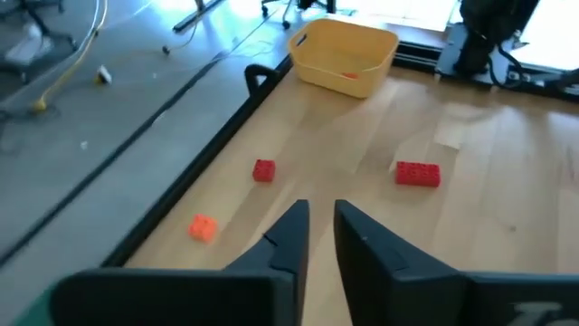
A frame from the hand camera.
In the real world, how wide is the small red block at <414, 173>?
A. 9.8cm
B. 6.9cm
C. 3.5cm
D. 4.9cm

C. 3.5cm

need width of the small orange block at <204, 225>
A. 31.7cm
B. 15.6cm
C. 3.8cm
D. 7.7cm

C. 3.8cm

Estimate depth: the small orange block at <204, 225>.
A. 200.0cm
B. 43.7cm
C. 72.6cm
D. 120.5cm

B. 43.7cm

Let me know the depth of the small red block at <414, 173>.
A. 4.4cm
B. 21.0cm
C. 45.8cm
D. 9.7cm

C. 45.8cm

